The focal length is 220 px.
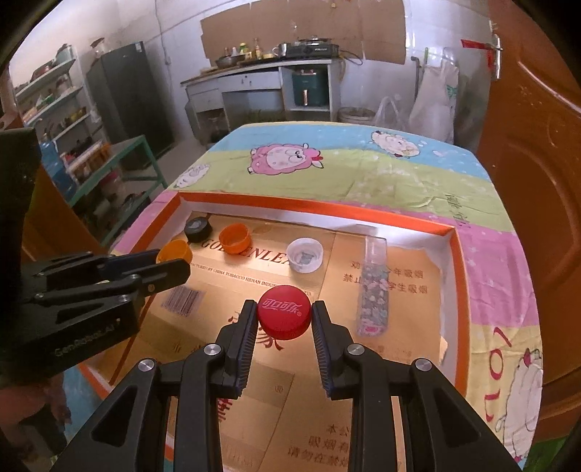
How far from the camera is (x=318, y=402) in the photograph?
0.120 meters

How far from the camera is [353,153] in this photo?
313 millimetres

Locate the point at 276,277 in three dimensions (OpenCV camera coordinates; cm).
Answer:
(-0.8, 2.4, 18.7)

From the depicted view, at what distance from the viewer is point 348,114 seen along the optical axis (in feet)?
4.620

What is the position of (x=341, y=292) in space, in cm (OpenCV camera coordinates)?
(4.3, 3.4, 16.9)

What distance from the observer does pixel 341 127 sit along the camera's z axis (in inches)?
15.30

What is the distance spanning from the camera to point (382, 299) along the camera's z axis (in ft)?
0.462

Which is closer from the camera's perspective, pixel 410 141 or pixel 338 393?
pixel 338 393

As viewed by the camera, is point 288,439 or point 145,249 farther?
point 145,249

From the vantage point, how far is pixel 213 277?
0.638 ft

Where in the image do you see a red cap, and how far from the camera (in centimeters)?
[284,311], 11.5 centimeters

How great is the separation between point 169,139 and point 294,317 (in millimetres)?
2915

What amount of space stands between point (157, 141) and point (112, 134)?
2.010 ft

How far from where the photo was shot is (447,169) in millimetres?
274

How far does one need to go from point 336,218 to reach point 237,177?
0.176 m

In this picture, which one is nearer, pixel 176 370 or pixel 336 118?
pixel 176 370

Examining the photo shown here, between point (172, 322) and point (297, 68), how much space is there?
1632 mm

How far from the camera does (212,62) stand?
1.539 meters
